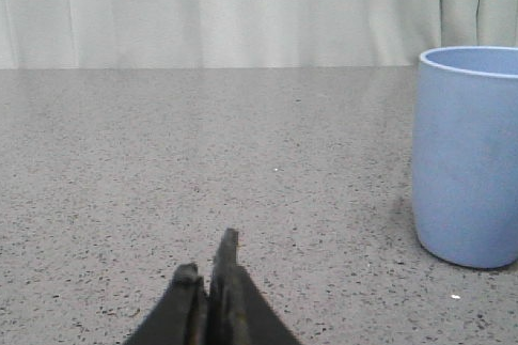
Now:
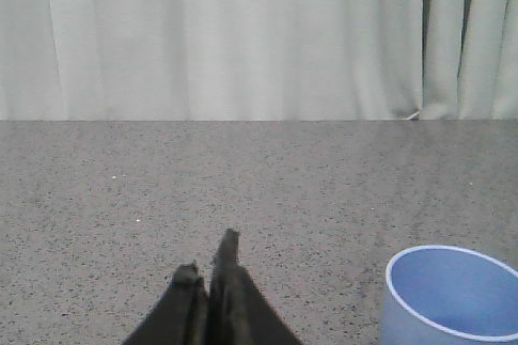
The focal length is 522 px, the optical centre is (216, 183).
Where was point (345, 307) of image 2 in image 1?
[369, 178]
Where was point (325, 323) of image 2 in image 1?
[348, 188]
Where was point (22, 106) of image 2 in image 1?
[35, 55]
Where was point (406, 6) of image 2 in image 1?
out of view
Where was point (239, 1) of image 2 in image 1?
out of view
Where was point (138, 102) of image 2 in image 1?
[150, 49]
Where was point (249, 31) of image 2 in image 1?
out of view
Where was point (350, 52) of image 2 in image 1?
out of view
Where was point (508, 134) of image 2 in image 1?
out of view
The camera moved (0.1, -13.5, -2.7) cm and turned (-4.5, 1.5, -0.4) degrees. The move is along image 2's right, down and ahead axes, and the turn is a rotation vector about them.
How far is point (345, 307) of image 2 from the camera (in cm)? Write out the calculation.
Match in image 1: (369, 178)
Lens distortion: small
Corrected for the turn = (369, 178) rotated by (4.5, -1.5, 0.4) degrees = (355, 138)
Parallax in y = 138 − 307 = -169 px
Pixels from centre = 138 − 183 = -45 px
Depth = (focal length × move down − pixels from centre × move ahead) / parallax = (522 × (-13.5) − (-45) × (-2.7)) / (-169) = (-7047 − 121.5) / (-169) = -7168.5 / (-169) = 42.4 cm
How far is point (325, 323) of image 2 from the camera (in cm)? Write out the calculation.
Match in image 1: (348, 188)
Lens distortion: small
Corrected for the turn = (348, 188) rotated by (4.5, -1.5, 0.4) degrees = (334, 148)
Parallax in y = 148 − 323 = -175 px
Pixels from centre = 148 − 183 = -35 px
Depth = (focal length × move down − pixels from centre × move ahead) / parallax = (522 × (-13.5) − (-35) × (-2.7)) / (-175) = (-7047 − 94.5) / (-175) = -7141.5 / (-175) = 40.8 cm
